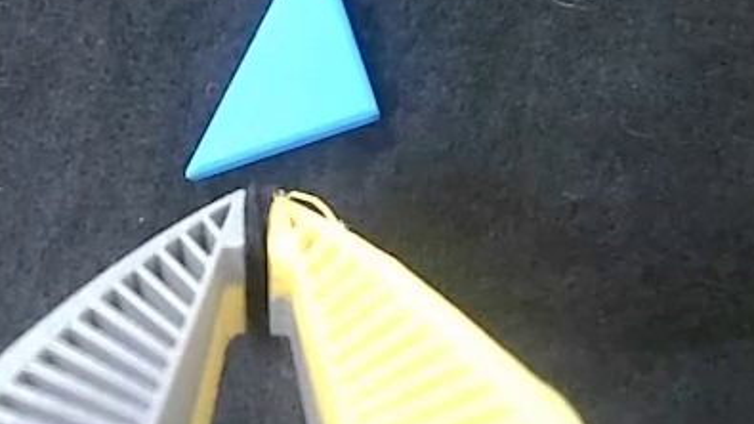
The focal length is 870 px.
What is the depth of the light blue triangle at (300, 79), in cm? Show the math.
Physical size ≈ 2.4 cm
Endpoints: (246, 51), (379, 119)
Size in pixels = √((379 − 246)² + (119 − 51)²) = 149 px
Distance from the camera = focal length × physical size ÷ size in pixels = 870 × 2.4 ÷ 149 = 14.0 cm
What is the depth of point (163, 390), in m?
0.09
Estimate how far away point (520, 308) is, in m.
0.14
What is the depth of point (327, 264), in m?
0.12
